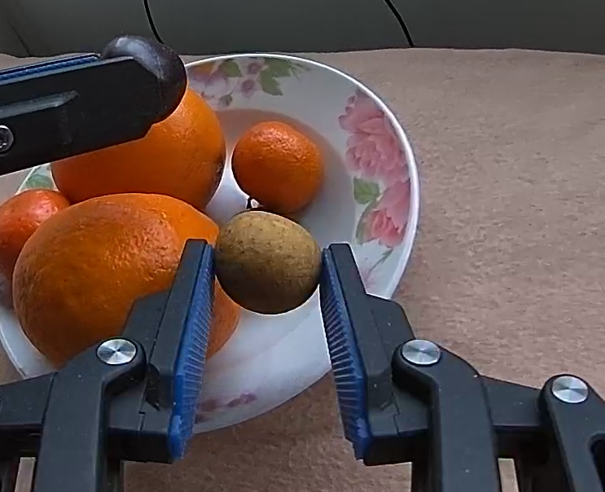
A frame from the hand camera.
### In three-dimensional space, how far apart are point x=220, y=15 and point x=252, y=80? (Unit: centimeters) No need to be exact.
About 24 centimeters

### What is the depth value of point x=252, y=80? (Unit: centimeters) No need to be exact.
About 23 centimeters

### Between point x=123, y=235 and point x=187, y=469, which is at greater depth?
Point x=187, y=469

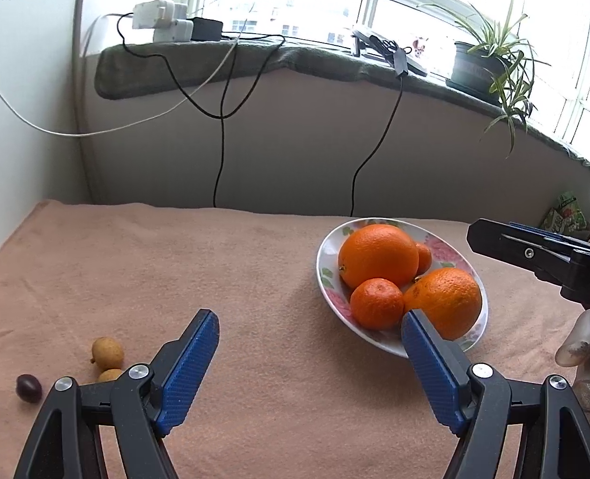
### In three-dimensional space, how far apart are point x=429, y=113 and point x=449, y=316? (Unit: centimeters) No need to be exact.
About 39 centimeters

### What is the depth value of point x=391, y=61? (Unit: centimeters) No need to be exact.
About 45 centimeters

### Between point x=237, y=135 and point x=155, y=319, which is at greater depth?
Point x=237, y=135

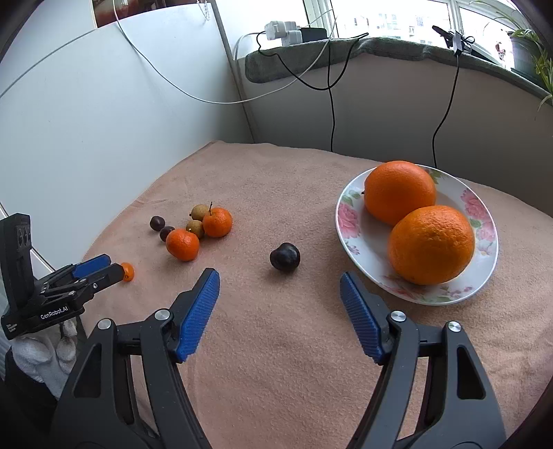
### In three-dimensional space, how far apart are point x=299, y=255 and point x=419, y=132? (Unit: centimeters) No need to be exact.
About 36 centimeters

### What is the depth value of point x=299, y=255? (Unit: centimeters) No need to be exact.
About 20 centimeters

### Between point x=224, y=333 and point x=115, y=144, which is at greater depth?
Point x=115, y=144

